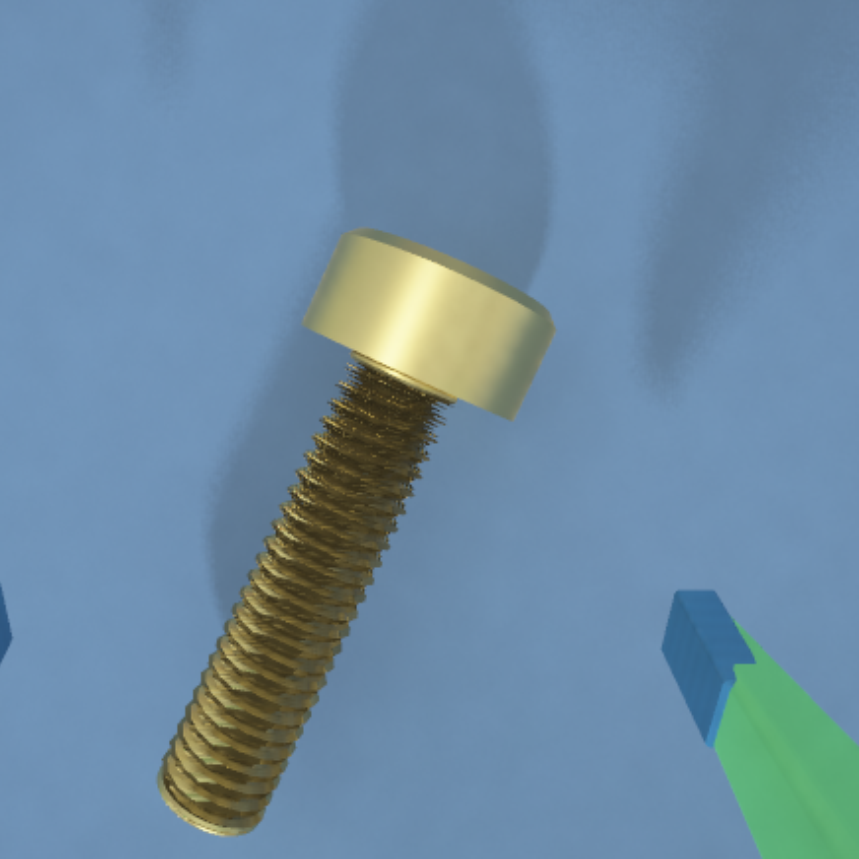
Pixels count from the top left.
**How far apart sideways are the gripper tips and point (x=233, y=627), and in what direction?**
left: 0.017 metres

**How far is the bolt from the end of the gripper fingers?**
around 0.022 metres

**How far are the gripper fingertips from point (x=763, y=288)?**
around 0.087 metres

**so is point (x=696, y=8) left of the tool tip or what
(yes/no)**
no

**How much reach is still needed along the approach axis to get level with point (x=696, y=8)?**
around 0.071 metres

